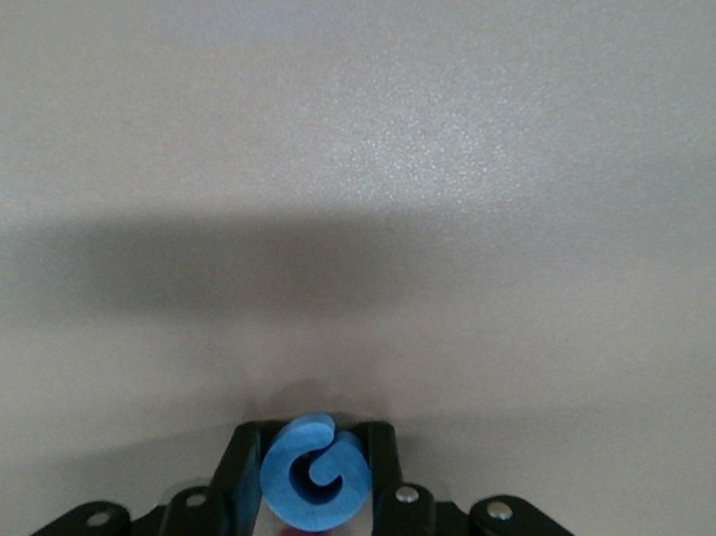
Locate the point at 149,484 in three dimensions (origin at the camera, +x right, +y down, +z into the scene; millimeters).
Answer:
(-62, 64, 156)

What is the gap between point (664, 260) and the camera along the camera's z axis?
15.1 cm

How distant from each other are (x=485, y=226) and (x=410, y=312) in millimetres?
32

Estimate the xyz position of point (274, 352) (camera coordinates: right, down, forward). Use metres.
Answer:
(-0.024, 0.024, 0.152)

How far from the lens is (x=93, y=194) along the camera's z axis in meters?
0.145

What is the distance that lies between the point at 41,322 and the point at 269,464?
76 millimetres

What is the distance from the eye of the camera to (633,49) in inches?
5.68

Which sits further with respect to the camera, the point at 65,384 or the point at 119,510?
the point at 65,384

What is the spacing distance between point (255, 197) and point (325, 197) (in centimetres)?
1.9

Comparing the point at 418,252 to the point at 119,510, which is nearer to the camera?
the point at 119,510

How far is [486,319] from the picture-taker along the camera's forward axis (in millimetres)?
152

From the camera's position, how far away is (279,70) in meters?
0.142

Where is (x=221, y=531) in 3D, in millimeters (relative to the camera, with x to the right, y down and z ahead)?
(-28, 54, 108)

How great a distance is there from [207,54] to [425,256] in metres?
0.081

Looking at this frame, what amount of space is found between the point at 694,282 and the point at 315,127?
11.7 centimetres

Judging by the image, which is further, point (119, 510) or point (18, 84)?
point (18, 84)

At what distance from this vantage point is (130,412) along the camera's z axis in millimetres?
153

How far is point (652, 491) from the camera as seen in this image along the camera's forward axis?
0.524ft

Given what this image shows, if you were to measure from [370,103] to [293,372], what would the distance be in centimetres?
7.9

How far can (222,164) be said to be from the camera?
5.70 inches

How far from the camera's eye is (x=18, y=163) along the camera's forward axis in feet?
0.470
